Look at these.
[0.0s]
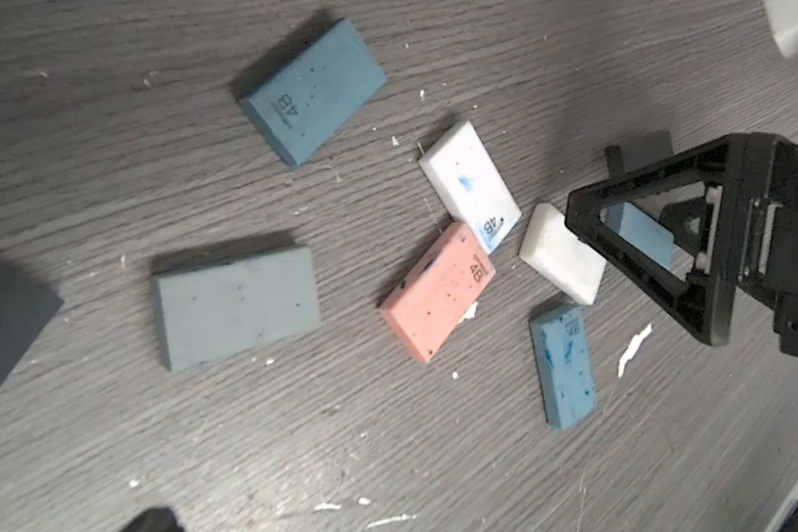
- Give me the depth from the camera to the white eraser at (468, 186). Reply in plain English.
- Close to 10 inches.
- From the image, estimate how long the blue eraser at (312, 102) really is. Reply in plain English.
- Estimated 2 inches.
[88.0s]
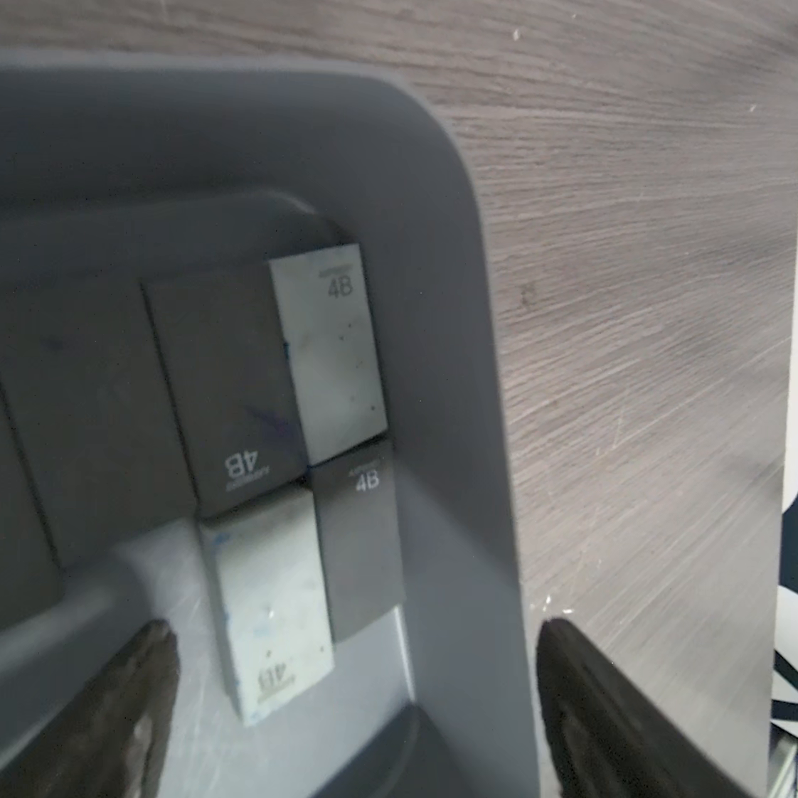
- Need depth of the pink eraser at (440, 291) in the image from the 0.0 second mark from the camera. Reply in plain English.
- It's 9 inches away.
